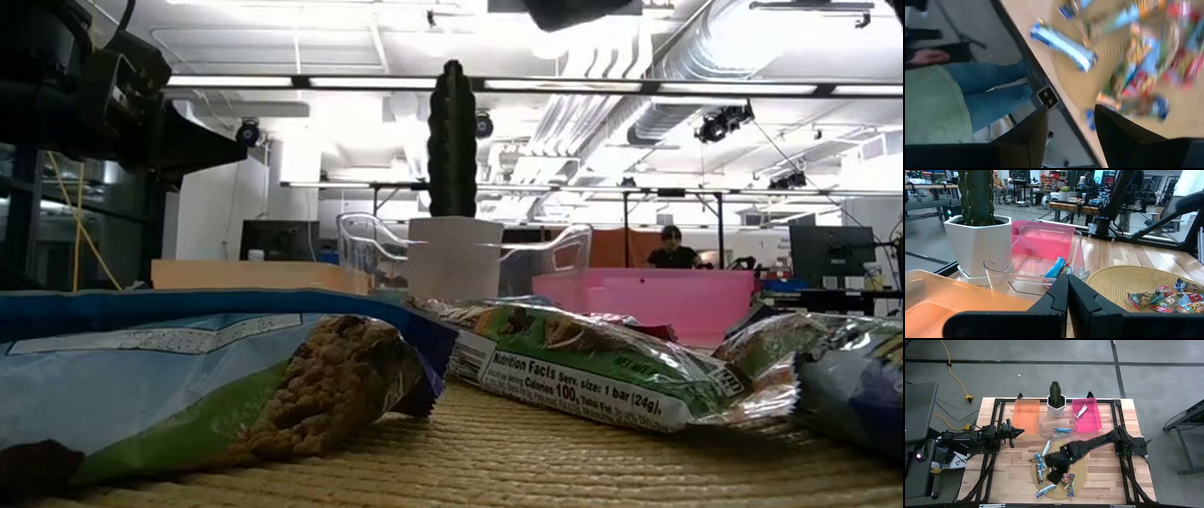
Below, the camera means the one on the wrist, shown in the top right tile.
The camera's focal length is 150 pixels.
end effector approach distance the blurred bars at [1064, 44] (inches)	6.7
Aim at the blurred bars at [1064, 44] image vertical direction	up
